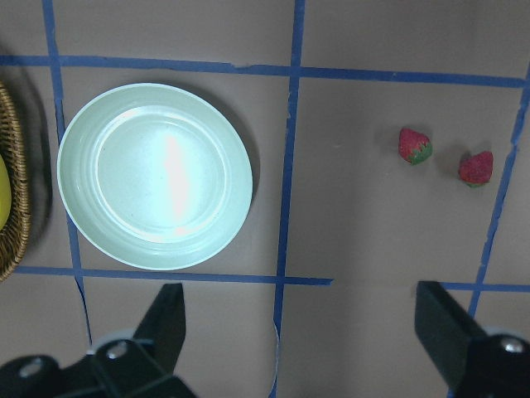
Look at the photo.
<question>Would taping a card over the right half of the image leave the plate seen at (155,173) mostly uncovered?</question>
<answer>Yes.</answer>
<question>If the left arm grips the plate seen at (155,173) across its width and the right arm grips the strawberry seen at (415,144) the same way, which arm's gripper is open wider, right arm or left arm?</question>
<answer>Left arm.</answer>
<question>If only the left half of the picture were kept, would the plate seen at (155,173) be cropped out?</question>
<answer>No.</answer>
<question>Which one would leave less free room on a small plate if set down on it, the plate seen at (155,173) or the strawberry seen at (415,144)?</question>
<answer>The plate.</answer>
